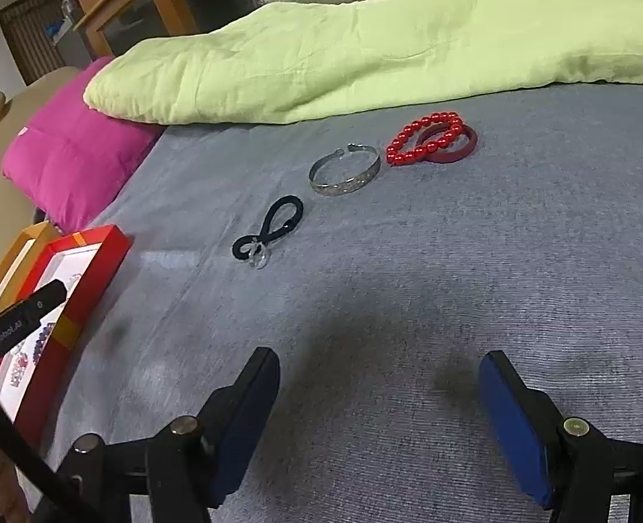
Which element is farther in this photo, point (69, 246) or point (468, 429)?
point (69, 246)

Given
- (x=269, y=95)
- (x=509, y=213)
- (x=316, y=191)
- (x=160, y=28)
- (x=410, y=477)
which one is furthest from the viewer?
(x=160, y=28)

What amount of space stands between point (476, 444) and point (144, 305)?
0.27m

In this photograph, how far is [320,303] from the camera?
20.4 cm

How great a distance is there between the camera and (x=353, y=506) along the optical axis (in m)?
0.12

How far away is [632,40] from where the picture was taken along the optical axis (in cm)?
20.4

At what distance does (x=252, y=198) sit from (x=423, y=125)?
0.16 m

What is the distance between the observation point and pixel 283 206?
11.52 inches

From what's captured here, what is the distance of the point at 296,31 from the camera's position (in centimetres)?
39.1

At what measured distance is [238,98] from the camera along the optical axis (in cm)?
40.9

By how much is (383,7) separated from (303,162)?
0.23 metres

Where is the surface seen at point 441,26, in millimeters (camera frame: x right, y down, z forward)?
(124, -263, 326)

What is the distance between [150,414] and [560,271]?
25.0cm

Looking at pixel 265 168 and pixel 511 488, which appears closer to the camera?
pixel 511 488

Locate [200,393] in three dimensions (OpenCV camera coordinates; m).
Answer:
(-0.072, 0.076, 0.194)

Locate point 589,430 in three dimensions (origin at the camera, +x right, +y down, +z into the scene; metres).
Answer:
(0.061, 0.041, 0.061)

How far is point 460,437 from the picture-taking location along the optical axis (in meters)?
0.12

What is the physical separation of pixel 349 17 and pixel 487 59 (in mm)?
176

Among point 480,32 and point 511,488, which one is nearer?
point 511,488

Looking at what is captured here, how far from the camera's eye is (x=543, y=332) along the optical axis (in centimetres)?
13.9

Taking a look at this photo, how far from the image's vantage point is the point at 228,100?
0.41 meters

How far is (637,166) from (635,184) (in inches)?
0.89

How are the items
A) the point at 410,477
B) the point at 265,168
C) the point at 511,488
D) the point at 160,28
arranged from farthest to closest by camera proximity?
the point at 160,28 > the point at 265,168 > the point at 410,477 > the point at 511,488
